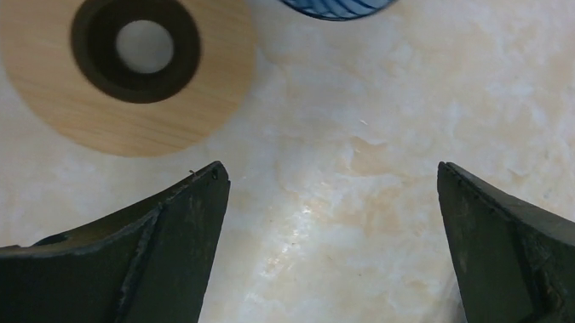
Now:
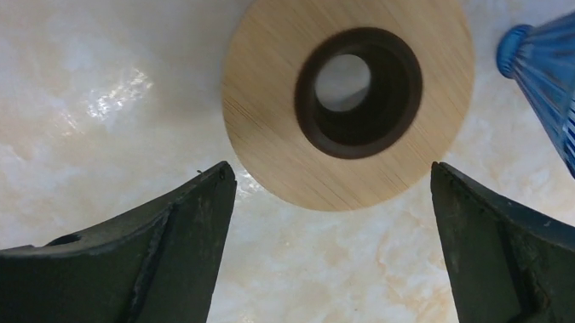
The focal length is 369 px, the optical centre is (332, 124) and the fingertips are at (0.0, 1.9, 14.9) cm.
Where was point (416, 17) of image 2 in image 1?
out of view
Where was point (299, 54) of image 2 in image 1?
[62, 32]
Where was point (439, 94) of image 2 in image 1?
[212, 15]
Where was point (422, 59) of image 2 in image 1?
out of view
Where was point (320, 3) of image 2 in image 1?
out of view
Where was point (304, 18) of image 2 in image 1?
[46, 2]
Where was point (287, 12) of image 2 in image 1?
[29, 4]
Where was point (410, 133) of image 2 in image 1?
[205, 59]
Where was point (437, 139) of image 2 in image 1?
[238, 53]
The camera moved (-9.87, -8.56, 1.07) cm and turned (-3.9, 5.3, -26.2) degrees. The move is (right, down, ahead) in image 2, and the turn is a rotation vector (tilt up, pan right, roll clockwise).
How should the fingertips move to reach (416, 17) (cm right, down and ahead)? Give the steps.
Same point in image 1: out of view, so can't triangulate
Estimated depth ~ 16.1 cm
Right of the camera = (x - centre x) * depth / focal length = (416 - 332) * 16.1 / 369 = 3.7 cm
Down from the camera = (y - centre y) * depth / focal length = (17 - 124) * 16.1 / 369 = -4.7 cm
Offset = (right, down, depth) - fingertips = (3.7, -4.7, 16.1) - (0.0, 1.9, 14.9) = (3.7, -6.6, 1.2) cm
Would the fingertips close on that exact spot? no
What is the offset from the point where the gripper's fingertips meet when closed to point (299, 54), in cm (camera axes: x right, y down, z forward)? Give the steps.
Same point in image 1: (62, 32)
Lens distortion: small
Corrected for the turn = (62, 32) rotated by (3.9, -5.3, 26.2) degrees = (81, -132)
Parallax in x = 81 - 299 = -218 px
Pixels from centre = 81 - 332 = -251 px
Depth = (focal length * move right - pixels from centre * move ahead) / parallax = (369 * (-9.87) - (-251) * 1.07) / (-218) = (-3642.03 - (-268.57)) / (-218) = -3373.46 / (-218) = 15.5 cm
Right of the camera = (x - centre x) * depth / focal length = (299 - 332) * 15.5 / 369 = -1.4 cm
Down from the camera = (y - centre y) * depth / focal length = (54 - 124) * 15.5 / 369 = -2.9 cm
Offset = (right, down, depth) - fingertips = (-1.4, -2.9, 15.5) - (0.0, 1.9, 14.9) = (-1.4, -4.8, 0.6) cm
Would the fingertips close on that exact spot? no
